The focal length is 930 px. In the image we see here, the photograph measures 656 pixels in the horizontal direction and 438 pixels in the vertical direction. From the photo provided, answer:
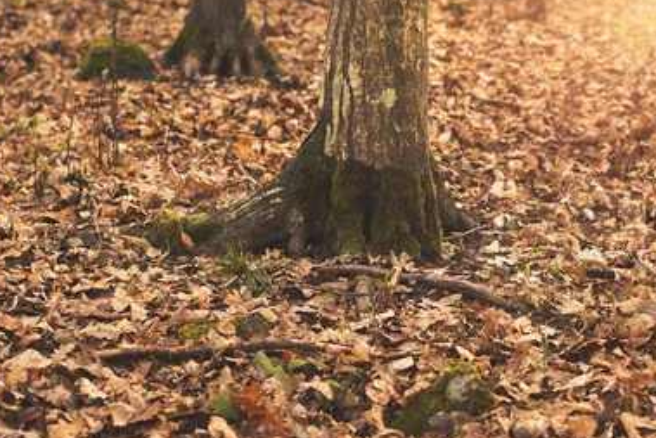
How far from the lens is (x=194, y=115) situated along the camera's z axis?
32.5 ft

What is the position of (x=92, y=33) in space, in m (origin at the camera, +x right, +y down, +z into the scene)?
(-3.35, -2.64, 13.21)

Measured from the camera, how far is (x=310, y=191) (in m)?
6.66

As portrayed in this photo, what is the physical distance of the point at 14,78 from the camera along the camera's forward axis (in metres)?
11.4

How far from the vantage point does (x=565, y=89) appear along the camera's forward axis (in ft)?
37.1

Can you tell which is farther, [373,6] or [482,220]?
[482,220]

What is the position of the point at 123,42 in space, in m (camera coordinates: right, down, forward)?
(-2.56, -2.22, 11.63)

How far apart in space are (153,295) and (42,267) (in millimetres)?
920

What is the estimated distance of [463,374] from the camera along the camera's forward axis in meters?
4.77

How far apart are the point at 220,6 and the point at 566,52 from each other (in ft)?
16.6

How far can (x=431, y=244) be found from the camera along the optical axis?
659 centimetres

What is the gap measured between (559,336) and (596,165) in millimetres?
3774

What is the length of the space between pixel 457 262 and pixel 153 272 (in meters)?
2.13

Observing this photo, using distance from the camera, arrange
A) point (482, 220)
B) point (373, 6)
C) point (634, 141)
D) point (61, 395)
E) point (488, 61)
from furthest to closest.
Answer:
point (488, 61) > point (634, 141) > point (482, 220) > point (373, 6) > point (61, 395)

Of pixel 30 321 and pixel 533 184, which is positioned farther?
pixel 533 184

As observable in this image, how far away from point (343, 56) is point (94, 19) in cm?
856

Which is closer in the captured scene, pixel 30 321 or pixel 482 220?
pixel 30 321

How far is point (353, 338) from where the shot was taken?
539 centimetres

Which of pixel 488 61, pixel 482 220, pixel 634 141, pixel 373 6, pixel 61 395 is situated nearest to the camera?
pixel 61 395

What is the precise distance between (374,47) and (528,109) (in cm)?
464

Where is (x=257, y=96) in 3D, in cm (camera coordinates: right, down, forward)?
(-80, -139, 1042)

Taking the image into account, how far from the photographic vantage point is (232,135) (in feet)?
30.7

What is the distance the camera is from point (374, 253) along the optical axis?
6.44 meters
